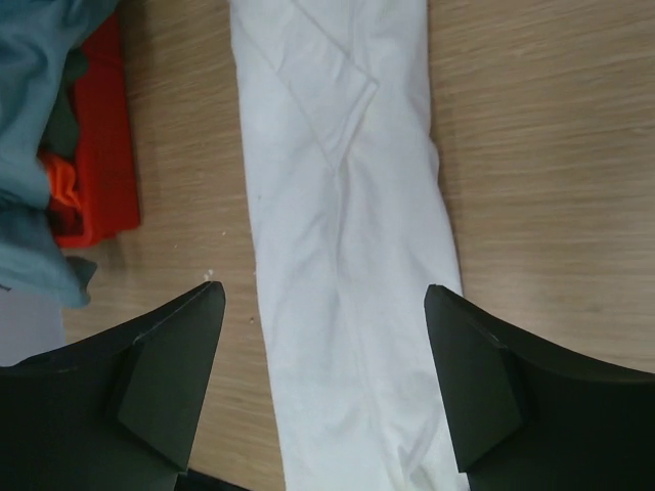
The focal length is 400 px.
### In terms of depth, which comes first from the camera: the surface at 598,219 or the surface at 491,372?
The surface at 491,372.

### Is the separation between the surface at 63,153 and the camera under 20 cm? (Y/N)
N.

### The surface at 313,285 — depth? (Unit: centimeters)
40.1 cm.

